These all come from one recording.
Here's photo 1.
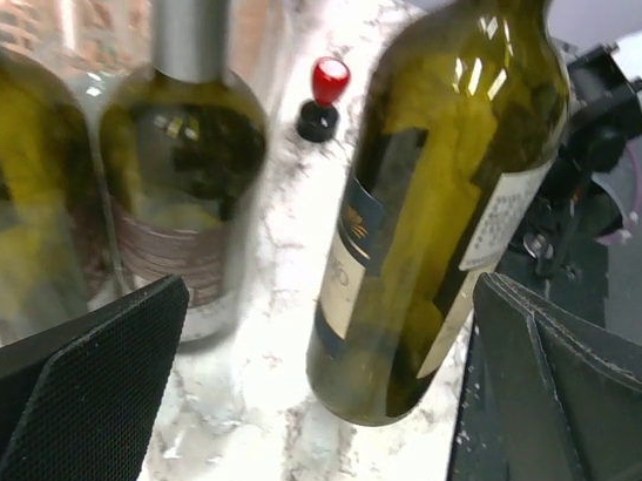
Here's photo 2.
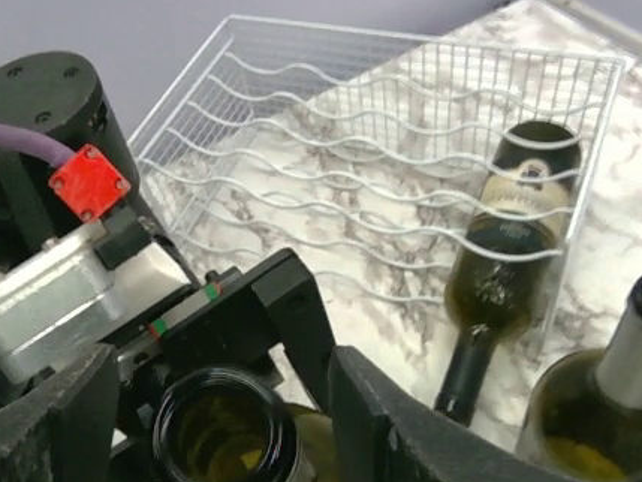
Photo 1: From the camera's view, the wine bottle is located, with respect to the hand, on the left.
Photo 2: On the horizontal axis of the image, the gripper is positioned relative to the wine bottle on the left.
